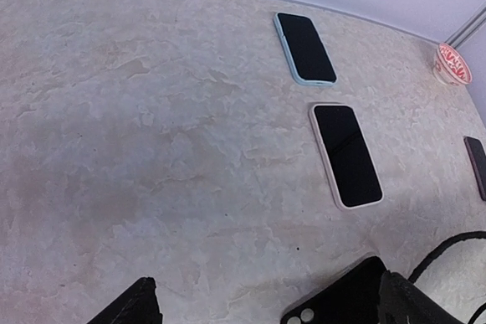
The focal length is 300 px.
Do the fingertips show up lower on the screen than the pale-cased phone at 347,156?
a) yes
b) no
a)

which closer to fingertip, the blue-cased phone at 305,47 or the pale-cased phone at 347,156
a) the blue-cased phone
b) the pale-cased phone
b)

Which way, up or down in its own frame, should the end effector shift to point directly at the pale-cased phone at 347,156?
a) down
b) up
a)

